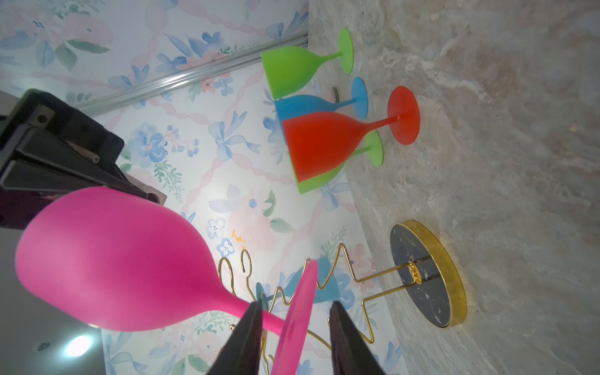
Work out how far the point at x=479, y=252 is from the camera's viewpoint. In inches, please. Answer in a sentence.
It's 8.9 inches away.
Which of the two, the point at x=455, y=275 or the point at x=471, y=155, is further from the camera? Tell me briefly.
The point at x=455, y=275, by depth.
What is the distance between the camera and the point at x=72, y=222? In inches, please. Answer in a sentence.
The depth is 4.8 inches.
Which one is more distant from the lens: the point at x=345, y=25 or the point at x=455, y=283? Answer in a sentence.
The point at x=345, y=25 is the farther one.
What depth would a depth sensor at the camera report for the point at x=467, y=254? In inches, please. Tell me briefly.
Roughly 9.7 inches from the viewpoint.
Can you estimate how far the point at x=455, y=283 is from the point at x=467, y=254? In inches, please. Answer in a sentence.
That's roughly 1.9 inches.
